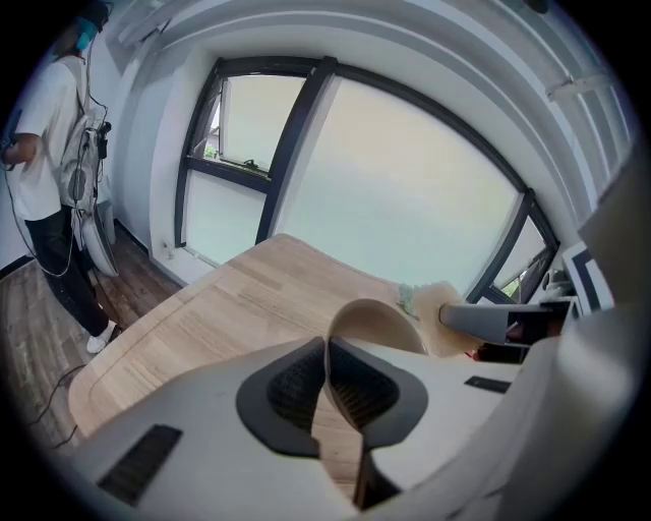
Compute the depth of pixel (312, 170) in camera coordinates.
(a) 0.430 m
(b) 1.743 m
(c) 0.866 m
c
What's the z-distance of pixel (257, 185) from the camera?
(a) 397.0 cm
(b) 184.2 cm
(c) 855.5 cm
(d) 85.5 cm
d
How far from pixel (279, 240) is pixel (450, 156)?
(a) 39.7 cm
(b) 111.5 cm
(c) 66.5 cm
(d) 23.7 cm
b
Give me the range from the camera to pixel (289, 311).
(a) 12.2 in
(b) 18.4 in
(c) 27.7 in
a
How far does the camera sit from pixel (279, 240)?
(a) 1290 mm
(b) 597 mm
b
